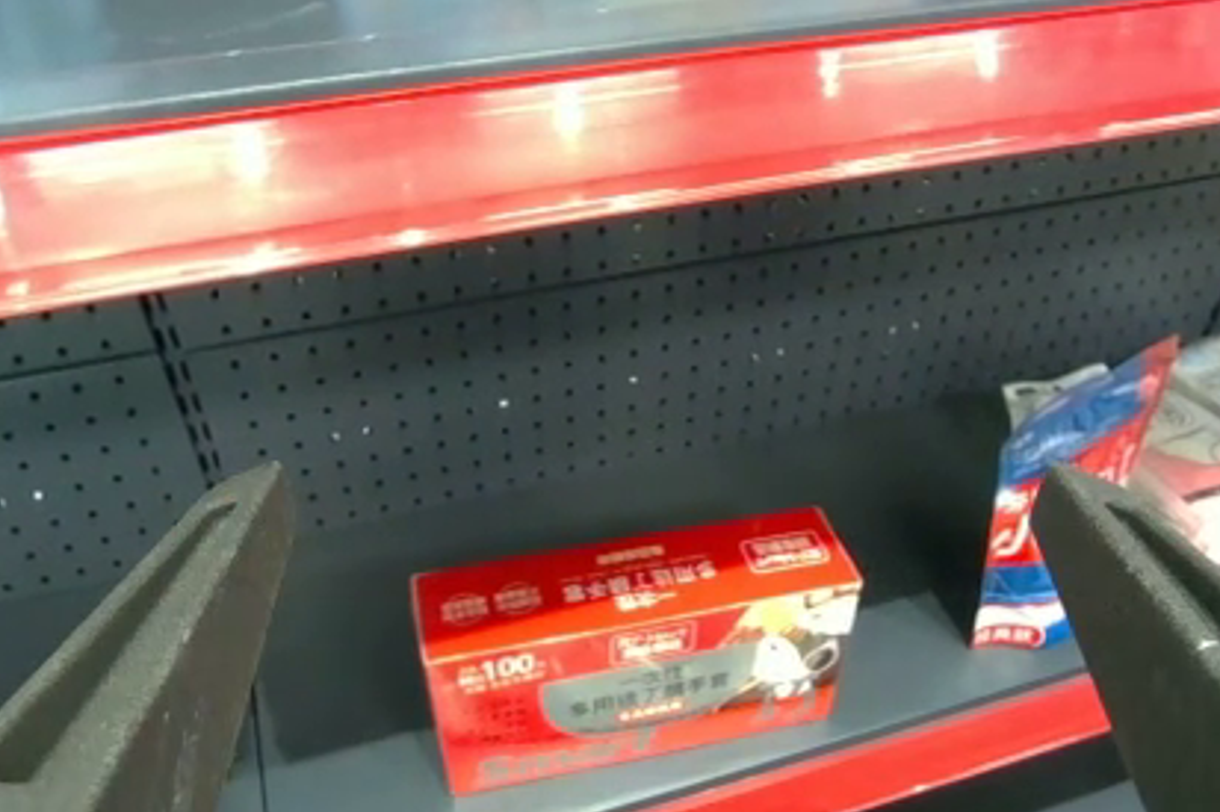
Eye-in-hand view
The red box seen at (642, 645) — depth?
51.7 cm.
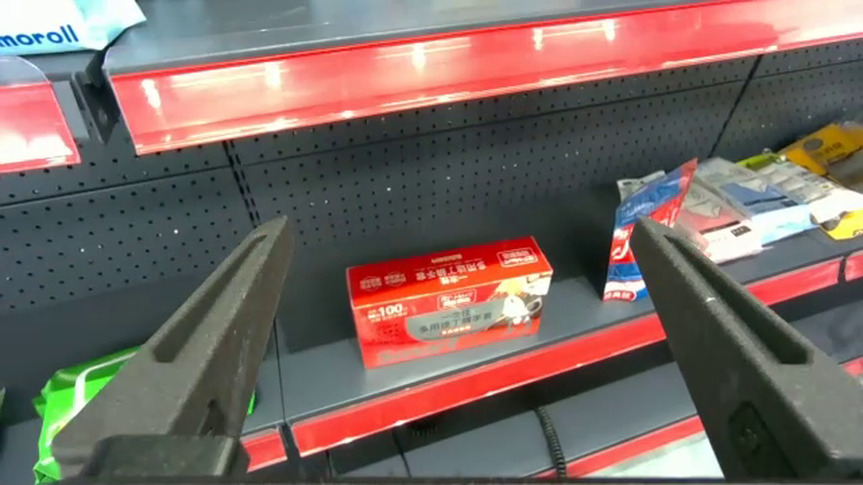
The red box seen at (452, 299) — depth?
51.6 cm.
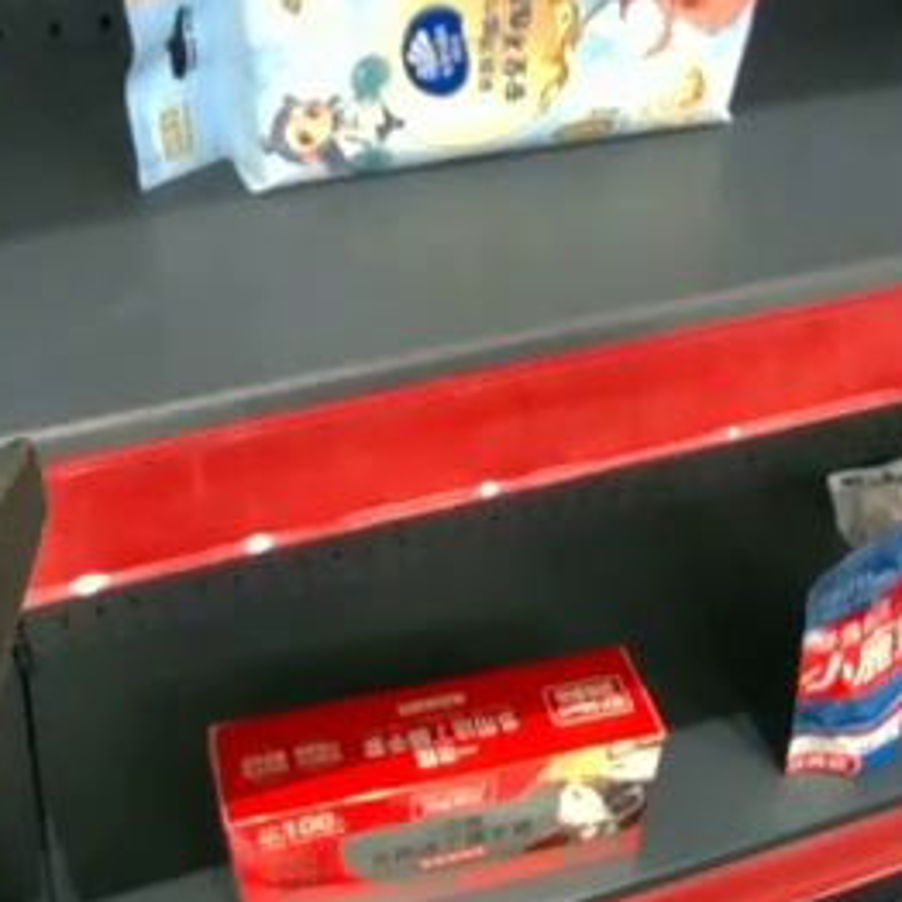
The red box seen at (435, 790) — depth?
59.4 cm.
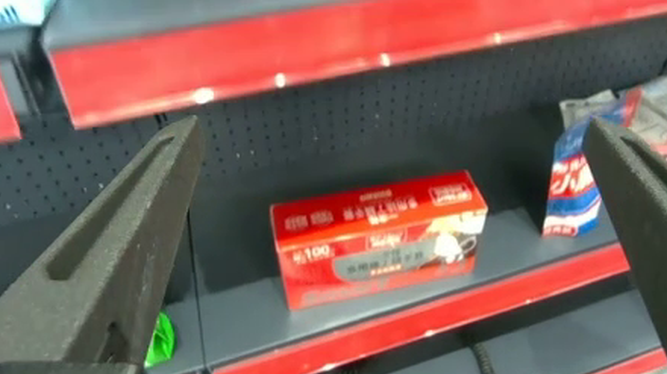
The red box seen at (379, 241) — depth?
55.3 cm.
